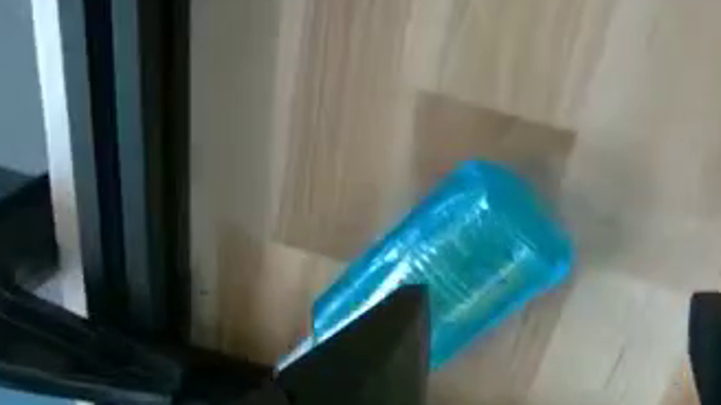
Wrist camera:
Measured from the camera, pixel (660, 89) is 13.9cm away.
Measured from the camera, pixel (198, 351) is 21.8cm away.
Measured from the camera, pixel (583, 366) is 18.1cm away.
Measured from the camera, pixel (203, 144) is 18.2cm away.
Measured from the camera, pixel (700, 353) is 9.5cm away.
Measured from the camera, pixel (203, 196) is 19.1cm away.
